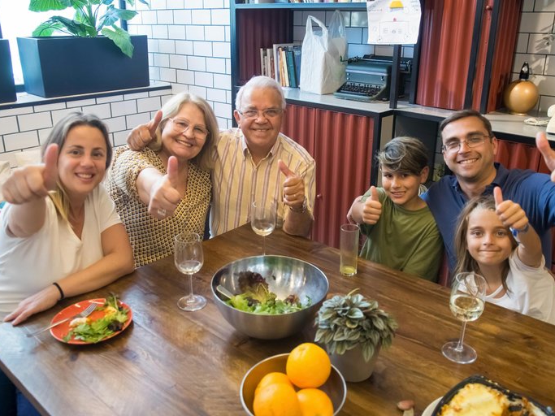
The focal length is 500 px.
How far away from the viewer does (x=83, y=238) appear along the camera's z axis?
5.25 feet

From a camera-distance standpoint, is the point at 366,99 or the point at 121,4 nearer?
the point at 366,99

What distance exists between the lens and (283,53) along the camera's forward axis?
3320 millimetres

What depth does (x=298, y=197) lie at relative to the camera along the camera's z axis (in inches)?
71.5

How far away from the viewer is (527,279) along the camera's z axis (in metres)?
1.54

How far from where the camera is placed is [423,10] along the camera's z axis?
2672 millimetres

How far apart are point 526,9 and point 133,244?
230 cm

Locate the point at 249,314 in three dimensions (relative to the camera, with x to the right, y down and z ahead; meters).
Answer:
(-0.07, 0.25, 1.20)

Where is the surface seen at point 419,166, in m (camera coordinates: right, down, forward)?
(0.55, -0.16, 1.90)

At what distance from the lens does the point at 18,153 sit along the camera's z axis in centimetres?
291

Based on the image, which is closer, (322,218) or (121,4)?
(322,218)

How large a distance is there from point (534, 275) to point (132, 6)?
138 inches

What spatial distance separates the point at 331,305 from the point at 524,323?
61 centimetres

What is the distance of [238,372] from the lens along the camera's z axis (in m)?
1.17

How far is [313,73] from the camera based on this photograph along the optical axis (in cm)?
314

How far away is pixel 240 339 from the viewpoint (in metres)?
1.29

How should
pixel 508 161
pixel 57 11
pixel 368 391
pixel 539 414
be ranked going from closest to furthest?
pixel 539 414, pixel 368 391, pixel 508 161, pixel 57 11

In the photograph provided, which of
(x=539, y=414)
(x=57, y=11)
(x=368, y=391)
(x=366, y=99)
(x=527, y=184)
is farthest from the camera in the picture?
(x=57, y=11)

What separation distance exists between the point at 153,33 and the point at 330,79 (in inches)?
66.0

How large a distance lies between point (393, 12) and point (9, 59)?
220 centimetres

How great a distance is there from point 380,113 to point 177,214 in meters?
1.31

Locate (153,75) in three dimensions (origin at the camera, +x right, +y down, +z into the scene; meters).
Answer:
(-1.01, -1.08, 4.09)
